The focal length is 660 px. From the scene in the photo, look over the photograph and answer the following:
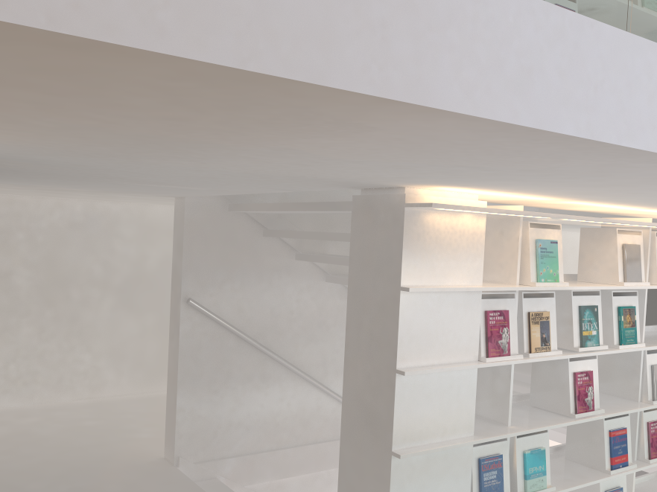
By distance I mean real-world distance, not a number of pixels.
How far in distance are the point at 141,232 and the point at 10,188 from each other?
1880mm

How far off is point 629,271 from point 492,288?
3.56 ft

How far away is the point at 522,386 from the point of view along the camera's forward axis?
5.25 meters

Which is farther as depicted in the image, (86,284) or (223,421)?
(86,284)

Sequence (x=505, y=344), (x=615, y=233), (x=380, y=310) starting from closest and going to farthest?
(x=380, y=310)
(x=505, y=344)
(x=615, y=233)

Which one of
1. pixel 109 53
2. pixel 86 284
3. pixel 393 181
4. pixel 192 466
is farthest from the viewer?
pixel 86 284

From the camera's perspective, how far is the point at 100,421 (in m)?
5.34

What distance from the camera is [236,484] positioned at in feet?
15.3

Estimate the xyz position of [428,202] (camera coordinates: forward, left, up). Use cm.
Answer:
(268, -40, 17)

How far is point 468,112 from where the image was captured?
107cm

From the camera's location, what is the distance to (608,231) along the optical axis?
3.52m

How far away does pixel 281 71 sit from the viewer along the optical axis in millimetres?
868

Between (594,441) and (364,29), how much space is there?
3.22 meters

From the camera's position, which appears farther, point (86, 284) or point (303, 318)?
point (86, 284)

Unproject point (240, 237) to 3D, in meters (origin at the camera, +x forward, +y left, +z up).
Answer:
(4.66, 0.62, 0.06)

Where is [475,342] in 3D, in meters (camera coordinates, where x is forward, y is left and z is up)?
(2.87, -0.64, -0.42)

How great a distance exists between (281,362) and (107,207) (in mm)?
2396

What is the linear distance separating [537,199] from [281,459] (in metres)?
2.90

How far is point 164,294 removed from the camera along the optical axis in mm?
6382

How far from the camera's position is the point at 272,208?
13.3ft

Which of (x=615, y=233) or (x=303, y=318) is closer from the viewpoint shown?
(x=615, y=233)

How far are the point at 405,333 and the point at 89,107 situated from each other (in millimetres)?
1750

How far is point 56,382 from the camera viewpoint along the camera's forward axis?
5.83 metres
